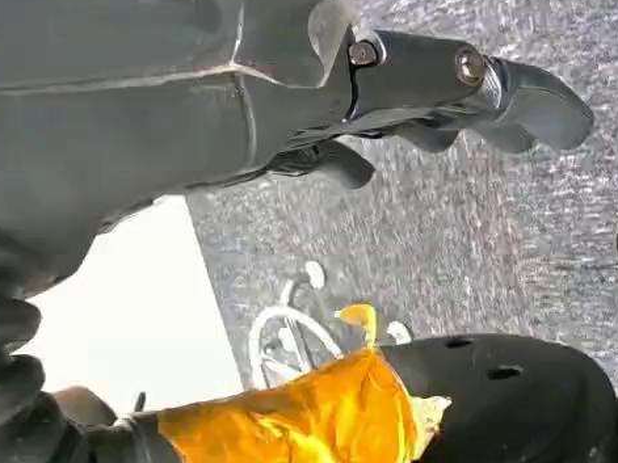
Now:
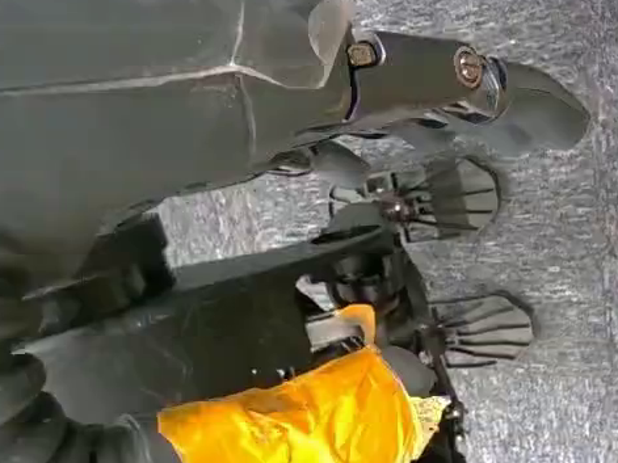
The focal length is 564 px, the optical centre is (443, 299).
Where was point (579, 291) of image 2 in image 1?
out of view
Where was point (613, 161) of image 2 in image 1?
out of view
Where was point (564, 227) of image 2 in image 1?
out of view
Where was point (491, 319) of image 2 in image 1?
out of view
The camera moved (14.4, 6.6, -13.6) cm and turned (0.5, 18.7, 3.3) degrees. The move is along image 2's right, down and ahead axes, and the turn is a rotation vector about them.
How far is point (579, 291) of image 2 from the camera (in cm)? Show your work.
Same point in image 1: out of view, so can't triangulate
Depth ≈ 75.5 cm
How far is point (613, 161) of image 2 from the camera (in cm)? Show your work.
Same point in image 1: out of view, so can't triangulate
Depth ≈ 67.7 cm
